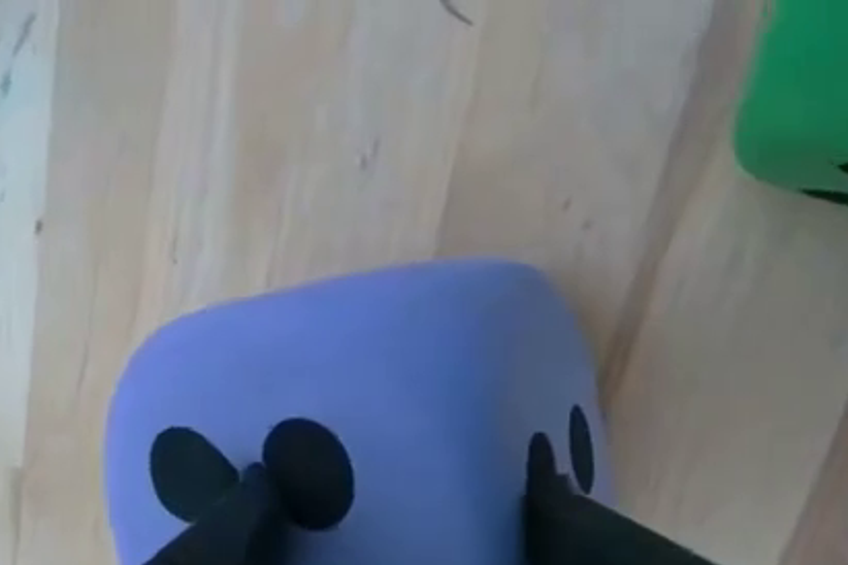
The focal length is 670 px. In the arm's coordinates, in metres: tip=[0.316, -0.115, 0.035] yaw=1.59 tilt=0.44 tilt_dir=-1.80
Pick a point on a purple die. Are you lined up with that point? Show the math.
Purple die: at (360, 392)
Where the gripper would land: (405, 495)
Offset right in the image ≈ -0.002 m
Offset up in the image ≈ 0.021 m
Image right, in the arm's axes = (cos(yaw), sin(yaw)) = (cos(1.59), sin(1.59)) = (-0.019, 1.000)
Image up, in the arm's axes = (-sin(yaw), cos(yaw)) = (-1.000, -0.019)
Move = offset right × image right + offset up × image up = -0.002 × (-0.019, 1.000) + 0.021 × (-1.000, -0.019) = (-0.021, -0.002) m
Goal = tip + move = (0.316, -0.115) + (-0.021, -0.002) = (0.295, -0.117) m
Distance to move = √((-0.021)² + (-0.002)²) = 0.021 m
Lined up (within 0.02 m)? 0.021 ≥ 0.02, so no
